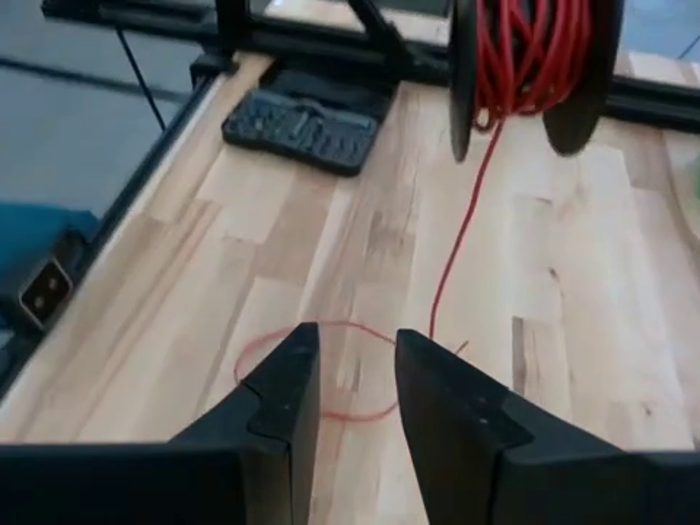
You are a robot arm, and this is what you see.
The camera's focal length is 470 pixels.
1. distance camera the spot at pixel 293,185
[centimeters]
Roughly 47.8 cm from the viewpoint.
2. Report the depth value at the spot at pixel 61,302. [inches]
14.0 in.
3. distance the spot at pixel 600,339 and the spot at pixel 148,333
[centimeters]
Close to 37.1 cm.
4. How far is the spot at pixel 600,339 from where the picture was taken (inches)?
I'd say 16.1 in.
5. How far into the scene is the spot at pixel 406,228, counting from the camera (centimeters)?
That's 45.9 cm.
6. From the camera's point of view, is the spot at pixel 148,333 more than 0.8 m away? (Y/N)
N
